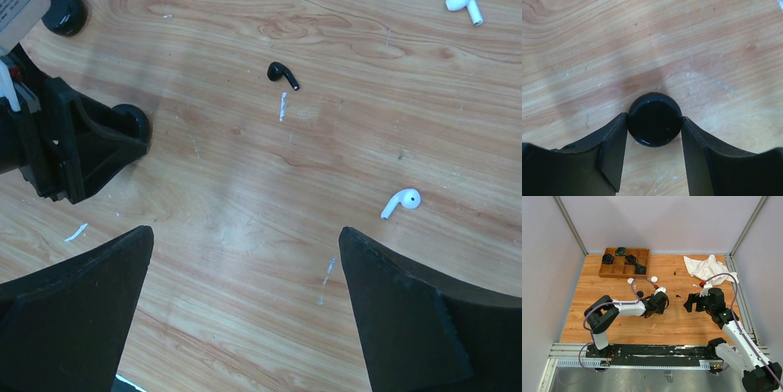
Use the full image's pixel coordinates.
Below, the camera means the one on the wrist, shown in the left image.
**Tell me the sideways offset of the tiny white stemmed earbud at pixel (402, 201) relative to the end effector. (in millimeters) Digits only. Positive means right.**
118

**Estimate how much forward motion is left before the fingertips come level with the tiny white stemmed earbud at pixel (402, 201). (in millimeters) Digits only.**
74

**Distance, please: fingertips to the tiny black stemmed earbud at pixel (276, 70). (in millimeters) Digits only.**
181

